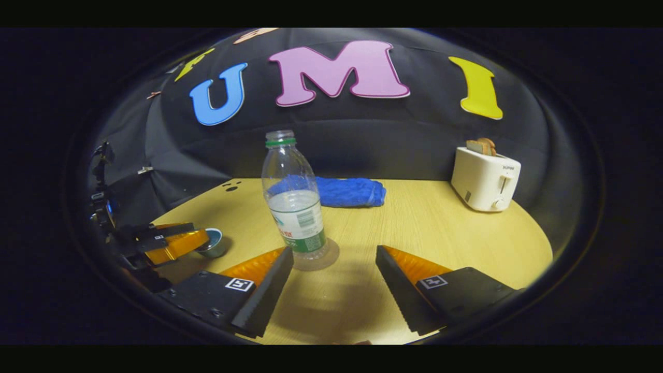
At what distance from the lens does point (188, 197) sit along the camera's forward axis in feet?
2.20

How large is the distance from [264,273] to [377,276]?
183mm

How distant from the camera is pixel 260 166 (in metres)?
0.68

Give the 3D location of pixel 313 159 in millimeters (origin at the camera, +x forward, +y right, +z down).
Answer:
(610, -52, -181)

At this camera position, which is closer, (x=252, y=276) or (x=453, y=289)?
(x=453, y=289)

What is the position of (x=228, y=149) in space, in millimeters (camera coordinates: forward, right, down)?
(642, -444, -271)

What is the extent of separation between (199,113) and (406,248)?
930 mm

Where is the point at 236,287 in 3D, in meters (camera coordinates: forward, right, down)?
(0.071, -0.048, 0.051)

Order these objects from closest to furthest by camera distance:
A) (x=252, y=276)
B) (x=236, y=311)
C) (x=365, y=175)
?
(x=236, y=311), (x=252, y=276), (x=365, y=175)

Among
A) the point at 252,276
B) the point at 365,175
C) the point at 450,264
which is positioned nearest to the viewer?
the point at 252,276

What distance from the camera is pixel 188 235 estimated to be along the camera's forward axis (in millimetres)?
204

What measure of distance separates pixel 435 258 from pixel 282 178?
276 millimetres

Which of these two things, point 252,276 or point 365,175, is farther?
point 365,175

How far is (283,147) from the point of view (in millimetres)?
172

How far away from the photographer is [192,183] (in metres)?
0.66

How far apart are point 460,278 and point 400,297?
0.138ft

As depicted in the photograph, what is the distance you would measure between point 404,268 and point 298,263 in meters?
0.18

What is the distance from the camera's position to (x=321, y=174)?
64.3 cm

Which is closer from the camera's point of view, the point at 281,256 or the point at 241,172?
the point at 281,256

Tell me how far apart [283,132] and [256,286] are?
0.543ft

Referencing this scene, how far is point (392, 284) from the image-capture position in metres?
0.10

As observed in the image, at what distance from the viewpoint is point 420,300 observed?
63 mm

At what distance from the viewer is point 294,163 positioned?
17.8cm
